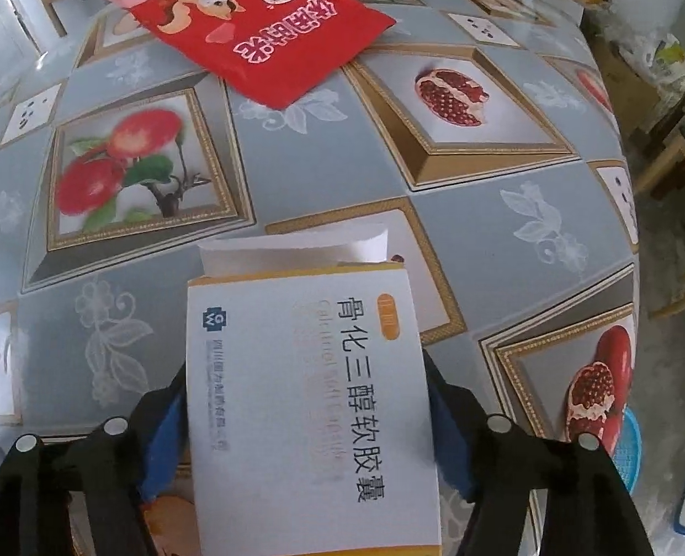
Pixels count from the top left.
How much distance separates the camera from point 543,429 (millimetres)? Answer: 115 millimetres
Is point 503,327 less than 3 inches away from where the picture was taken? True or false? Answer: false
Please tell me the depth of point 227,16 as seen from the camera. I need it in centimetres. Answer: 17.5 centimetres
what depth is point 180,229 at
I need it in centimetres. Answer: 13.9 centimetres
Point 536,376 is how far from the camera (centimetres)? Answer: 12.5 centimetres
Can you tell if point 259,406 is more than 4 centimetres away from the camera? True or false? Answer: true
